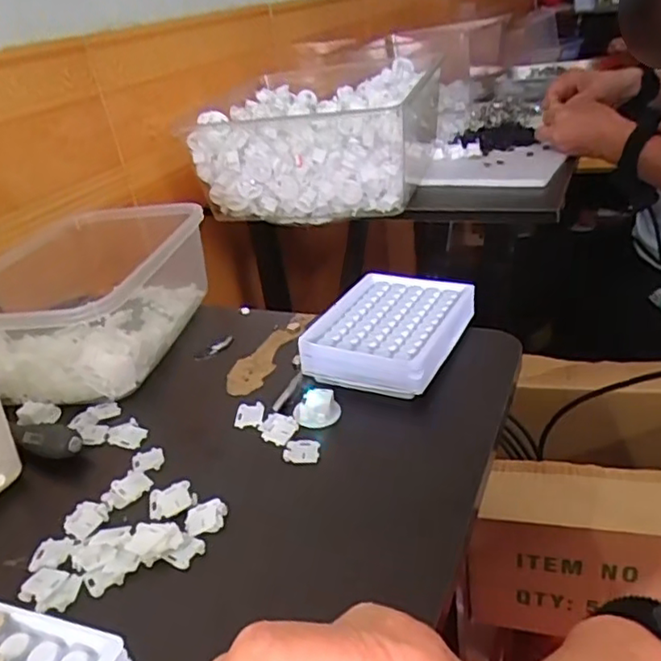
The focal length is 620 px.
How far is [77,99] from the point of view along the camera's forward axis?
68.8 cm

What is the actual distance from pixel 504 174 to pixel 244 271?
16.02 inches

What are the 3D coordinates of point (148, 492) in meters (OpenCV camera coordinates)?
(-0.115, 0.103, 0.393)

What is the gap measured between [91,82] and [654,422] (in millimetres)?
743

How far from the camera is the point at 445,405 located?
1.432ft

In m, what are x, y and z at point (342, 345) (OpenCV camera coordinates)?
(0.009, 0.011, 0.458)

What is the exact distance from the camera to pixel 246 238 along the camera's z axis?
89.0 centimetres

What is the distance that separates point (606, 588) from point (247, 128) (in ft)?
2.065

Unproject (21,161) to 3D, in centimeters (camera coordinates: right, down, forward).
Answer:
(-32.4, -17.7, 65.2)

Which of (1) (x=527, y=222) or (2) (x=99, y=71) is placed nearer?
(1) (x=527, y=222)

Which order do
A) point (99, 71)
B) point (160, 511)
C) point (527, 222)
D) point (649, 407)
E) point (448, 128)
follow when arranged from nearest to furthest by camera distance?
1. point (160, 511)
2. point (649, 407)
3. point (527, 222)
4. point (99, 71)
5. point (448, 128)

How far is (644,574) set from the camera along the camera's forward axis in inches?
21.06

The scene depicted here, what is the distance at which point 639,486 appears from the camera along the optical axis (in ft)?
1.891

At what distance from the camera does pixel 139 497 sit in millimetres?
393

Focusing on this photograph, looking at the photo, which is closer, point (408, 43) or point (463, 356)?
point (463, 356)

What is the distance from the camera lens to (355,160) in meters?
0.720

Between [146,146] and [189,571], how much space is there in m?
0.622

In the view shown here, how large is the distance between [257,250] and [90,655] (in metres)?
0.719

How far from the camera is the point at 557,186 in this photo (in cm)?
83.1

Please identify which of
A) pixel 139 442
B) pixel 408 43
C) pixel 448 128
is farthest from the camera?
pixel 408 43

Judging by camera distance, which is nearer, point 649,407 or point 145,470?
point 145,470

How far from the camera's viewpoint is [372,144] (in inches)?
29.41

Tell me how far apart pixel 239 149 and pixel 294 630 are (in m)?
0.659
